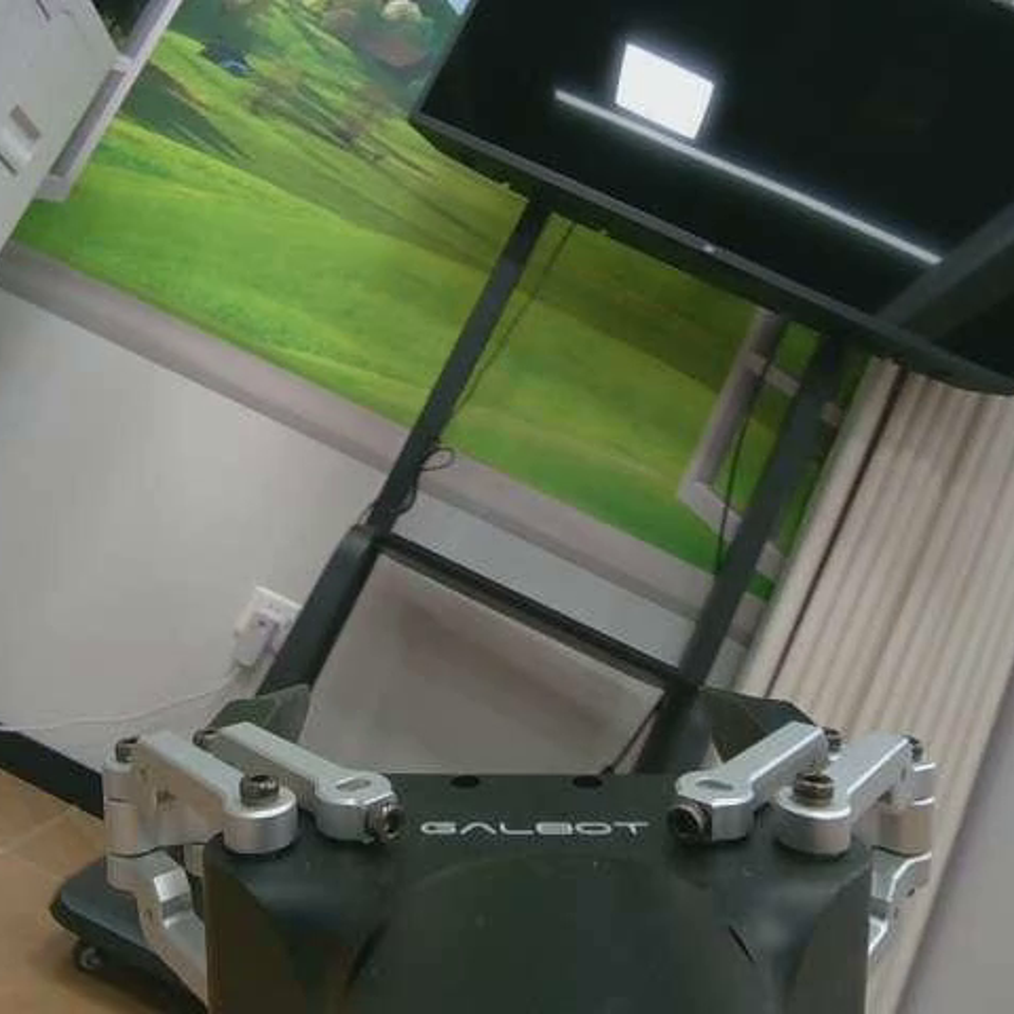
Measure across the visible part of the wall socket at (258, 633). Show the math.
Actual size: about 12.2 cm
Opposite edges: (243, 663), (280, 595)
Apparent size = sqrt((280 - 243)^2 + (663 - 595)^2) = 77 px
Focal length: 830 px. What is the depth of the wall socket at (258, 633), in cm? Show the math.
Depth = focal length * actual size / apparent size = 830 * 12.2 / 77 = 131.5 cm
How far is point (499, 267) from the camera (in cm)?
128.8
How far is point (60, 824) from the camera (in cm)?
120.0
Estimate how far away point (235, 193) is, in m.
1.416
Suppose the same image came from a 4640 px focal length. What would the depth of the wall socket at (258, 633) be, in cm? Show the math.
Depth = focal length * actual size / apparent size = 4640 * 12.2 / 77 = 735.2 cm
